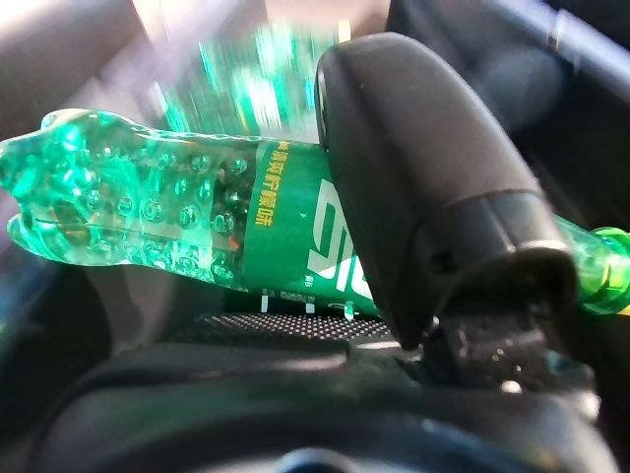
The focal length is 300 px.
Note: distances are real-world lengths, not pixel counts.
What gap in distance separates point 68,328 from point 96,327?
0.067ft

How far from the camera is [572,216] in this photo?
25.6 centimetres

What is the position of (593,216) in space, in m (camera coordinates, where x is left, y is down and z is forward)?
(-0.220, -0.010, 0.235)

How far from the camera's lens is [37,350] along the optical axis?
18.1 cm

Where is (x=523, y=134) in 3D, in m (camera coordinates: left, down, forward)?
(-0.207, -0.094, 0.297)

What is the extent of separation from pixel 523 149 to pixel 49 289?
415 mm

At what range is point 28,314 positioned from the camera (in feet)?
0.586

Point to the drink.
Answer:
(197,236)

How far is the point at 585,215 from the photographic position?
0.797ft

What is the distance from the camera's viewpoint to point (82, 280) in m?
0.215

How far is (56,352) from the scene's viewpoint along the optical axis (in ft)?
0.627

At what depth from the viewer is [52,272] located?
196mm

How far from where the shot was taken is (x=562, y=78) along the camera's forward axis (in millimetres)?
241

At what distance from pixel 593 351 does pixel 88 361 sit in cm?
37.0

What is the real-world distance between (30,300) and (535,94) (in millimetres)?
418
